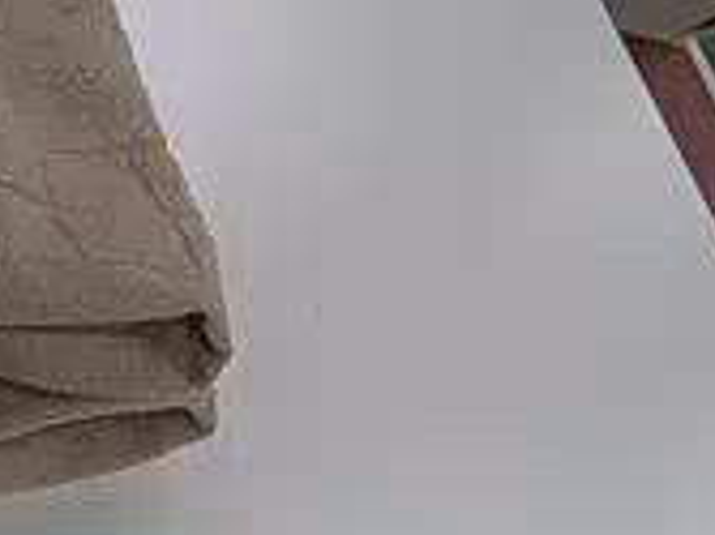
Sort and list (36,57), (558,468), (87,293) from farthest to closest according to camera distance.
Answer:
(558,468) → (36,57) → (87,293)

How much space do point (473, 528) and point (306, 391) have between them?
78 millimetres

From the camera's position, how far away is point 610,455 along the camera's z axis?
39.7cm

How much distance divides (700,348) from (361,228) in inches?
8.60

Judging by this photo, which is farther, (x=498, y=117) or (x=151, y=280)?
(x=498, y=117)

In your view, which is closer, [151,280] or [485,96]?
[151,280]

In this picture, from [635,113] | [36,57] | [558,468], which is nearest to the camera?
[36,57]

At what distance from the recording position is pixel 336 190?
360 millimetres

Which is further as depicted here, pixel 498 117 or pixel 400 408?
pixel 498 117

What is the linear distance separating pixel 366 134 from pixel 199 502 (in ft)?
0.600

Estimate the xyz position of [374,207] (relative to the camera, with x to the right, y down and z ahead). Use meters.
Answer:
(0.005, -0.023, 0.370)

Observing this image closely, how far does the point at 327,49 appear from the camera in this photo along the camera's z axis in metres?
0.397

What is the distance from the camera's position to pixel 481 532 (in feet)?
1.076

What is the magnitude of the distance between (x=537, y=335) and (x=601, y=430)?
1.84 inches

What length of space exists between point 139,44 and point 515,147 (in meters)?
0.206

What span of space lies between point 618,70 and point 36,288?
44.5cm

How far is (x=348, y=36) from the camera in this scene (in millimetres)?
412

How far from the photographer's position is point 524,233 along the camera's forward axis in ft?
1.417

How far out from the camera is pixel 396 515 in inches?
12.01

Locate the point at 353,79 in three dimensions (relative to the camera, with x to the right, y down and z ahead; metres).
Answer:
(-0.003, -0.079, 0.399)

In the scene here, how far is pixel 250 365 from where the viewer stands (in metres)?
0.293

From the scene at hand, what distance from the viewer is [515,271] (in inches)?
16.30

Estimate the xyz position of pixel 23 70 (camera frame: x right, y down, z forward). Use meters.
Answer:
(-0.098, -0.058, 0.263)
